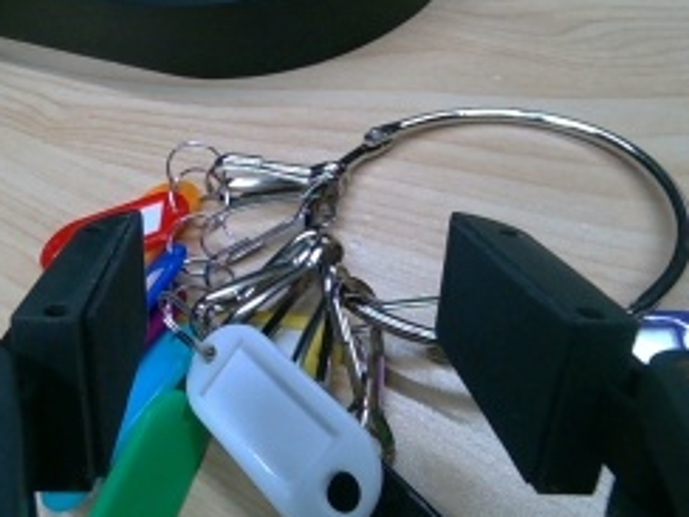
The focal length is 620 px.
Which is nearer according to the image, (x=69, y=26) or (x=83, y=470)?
(x=83, y=470)

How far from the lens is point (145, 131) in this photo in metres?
0.205

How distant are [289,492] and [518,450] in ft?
0.139

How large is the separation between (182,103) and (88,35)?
5.5 cm

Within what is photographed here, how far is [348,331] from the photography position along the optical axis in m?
0.132

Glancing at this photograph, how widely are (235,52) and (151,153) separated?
47 millimetres

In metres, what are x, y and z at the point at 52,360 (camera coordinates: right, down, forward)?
(-0.033, 0.012, 0.066)

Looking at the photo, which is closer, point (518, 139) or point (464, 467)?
point (464, 467)

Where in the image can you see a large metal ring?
(552, 134)

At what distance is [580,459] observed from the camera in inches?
3.20

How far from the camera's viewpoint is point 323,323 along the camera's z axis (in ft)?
0.448

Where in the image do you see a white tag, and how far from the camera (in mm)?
(283,430), 113 mm

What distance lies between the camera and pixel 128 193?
18.6 centimetres

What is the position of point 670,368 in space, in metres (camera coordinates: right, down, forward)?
(0.035, 0.012, 0.073)

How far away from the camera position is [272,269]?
14.5cm

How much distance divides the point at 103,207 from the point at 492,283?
135mm

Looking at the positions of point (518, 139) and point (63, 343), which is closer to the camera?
point (63, 343)

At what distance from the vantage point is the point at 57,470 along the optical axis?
68 millimetres

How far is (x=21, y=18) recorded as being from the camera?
0.786 feet
